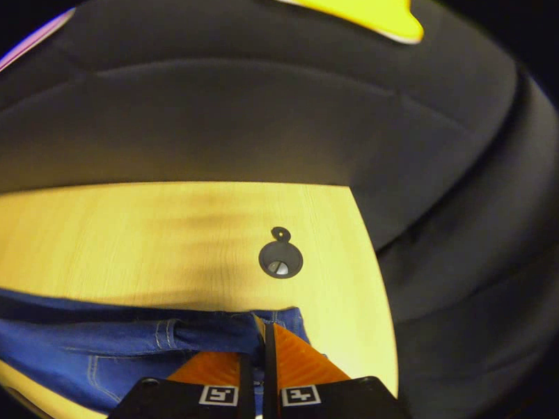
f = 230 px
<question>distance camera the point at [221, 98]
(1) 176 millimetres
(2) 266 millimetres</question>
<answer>1</answer>
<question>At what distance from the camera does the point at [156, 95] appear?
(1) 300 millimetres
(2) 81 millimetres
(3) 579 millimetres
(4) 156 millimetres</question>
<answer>4</answer>
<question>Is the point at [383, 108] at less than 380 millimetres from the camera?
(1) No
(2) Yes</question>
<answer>2</answer>
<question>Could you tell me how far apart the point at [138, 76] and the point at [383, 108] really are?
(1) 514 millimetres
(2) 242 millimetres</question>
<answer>2</answer>
